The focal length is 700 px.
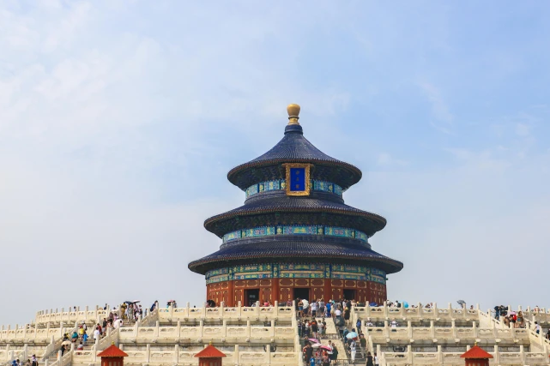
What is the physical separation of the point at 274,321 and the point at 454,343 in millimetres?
9150

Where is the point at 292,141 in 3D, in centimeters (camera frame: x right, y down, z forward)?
(157, -376, 6404)

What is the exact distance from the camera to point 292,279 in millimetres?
53071

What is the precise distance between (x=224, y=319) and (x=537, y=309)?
69.3ft

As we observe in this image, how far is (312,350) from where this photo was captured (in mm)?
32843

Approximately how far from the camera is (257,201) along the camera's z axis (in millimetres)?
60119

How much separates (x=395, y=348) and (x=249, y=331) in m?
7.26

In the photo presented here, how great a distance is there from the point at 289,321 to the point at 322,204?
19.6 metres

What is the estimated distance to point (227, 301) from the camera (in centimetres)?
5479

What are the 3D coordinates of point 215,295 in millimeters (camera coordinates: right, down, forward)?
(-4867, 9248, 57173)

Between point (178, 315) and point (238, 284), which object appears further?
point (238, 284)

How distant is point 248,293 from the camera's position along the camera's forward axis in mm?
54591

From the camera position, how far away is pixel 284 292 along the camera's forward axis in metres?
52.9

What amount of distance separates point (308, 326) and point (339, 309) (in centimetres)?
470

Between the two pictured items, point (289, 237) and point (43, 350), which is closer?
point (43, 350)

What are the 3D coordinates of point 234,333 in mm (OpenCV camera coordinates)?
(-2025, 7547, 34918)

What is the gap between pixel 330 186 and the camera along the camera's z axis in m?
61.8

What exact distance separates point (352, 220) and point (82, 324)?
2459cm

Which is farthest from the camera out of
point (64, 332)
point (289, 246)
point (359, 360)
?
point (289, 246)

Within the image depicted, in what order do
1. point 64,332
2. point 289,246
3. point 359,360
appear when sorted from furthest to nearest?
point 289,246 → point 64,332 → point 359,360

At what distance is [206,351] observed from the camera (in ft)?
96.2

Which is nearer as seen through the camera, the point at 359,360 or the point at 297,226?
the point at 359,360

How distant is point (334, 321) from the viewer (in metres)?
38.4
